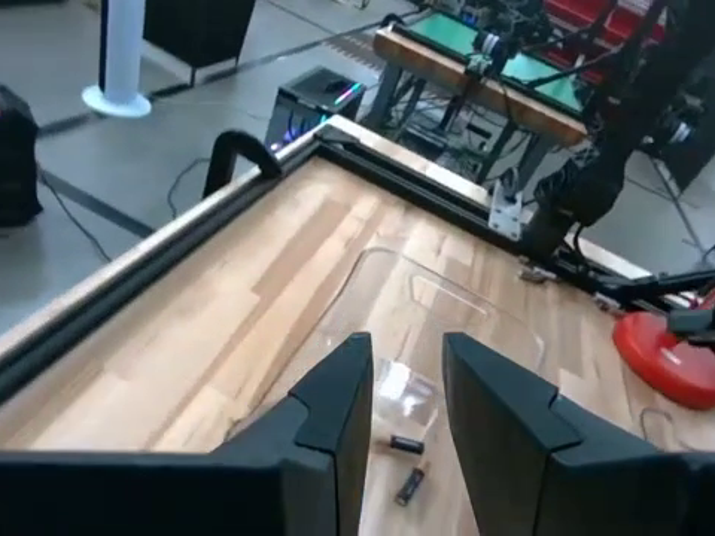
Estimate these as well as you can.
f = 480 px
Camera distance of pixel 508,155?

287.4 cm

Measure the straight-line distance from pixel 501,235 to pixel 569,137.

109.8 cm

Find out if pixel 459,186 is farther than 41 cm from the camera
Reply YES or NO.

YES

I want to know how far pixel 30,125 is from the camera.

139.9 cm

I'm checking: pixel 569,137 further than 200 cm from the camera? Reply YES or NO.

NO

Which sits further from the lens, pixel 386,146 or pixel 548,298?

pixel 386,146

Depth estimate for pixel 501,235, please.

72.1 cm

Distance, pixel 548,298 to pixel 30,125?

148.1 cm

